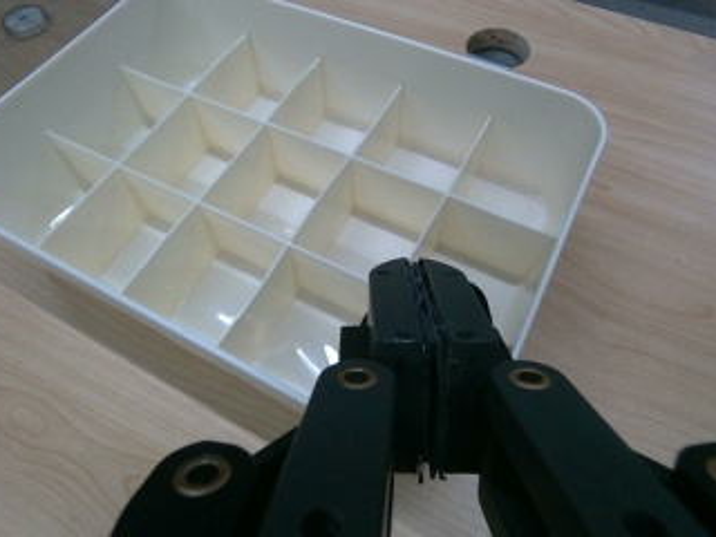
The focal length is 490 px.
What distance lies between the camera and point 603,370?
25.0 cm

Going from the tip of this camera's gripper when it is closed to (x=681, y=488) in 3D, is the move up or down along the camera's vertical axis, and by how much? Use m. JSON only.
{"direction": "down", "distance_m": 0.019}

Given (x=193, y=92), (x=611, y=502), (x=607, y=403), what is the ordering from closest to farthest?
(x=611, y=502), (x=607, y=403), (x=193, y=92)

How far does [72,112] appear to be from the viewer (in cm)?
29.7

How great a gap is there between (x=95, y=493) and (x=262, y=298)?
0.405ft

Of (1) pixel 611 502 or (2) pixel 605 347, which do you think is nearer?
(1) pixel 611 502

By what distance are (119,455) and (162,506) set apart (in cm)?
22.6

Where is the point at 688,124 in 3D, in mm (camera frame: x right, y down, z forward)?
(228, -100, 327)

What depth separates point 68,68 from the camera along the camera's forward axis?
0.284m

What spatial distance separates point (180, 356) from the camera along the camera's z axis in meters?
0.267

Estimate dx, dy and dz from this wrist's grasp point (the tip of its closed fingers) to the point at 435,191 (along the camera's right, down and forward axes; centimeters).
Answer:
(2.8, -4.6, 13.7)

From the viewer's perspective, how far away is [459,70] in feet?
0.849

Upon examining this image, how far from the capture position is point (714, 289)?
0.268m

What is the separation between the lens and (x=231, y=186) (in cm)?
28.0

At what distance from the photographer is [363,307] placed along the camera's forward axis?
25.7cm

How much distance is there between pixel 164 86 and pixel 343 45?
114 millimetres

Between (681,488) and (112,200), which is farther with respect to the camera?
(112,200)

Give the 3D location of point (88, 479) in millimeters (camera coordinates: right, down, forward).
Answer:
(-131, 103, 239)

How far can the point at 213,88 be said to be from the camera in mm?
319

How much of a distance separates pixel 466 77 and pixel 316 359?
0.562 feet

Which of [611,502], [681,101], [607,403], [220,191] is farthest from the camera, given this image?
[681,101]

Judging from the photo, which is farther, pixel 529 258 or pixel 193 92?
pixel 193 92

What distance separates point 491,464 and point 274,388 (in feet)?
0.386

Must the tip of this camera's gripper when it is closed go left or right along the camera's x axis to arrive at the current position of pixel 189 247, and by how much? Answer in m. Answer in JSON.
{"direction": "left", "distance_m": 0.104}

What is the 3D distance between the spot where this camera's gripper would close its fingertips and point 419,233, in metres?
0.179

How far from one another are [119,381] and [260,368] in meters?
0.076

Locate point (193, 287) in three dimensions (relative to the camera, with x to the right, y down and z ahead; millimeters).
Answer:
(-95, 11, 285)
